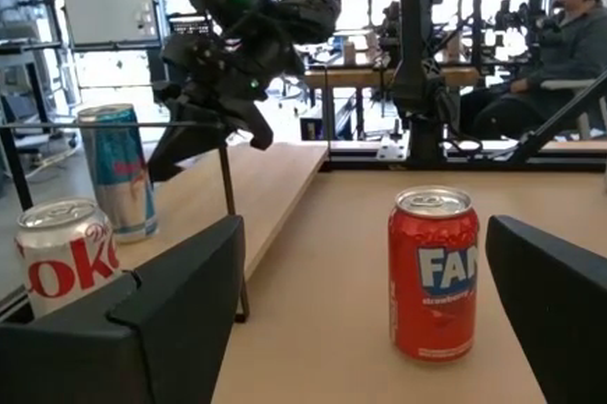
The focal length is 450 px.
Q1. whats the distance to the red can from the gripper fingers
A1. 21.8 cm

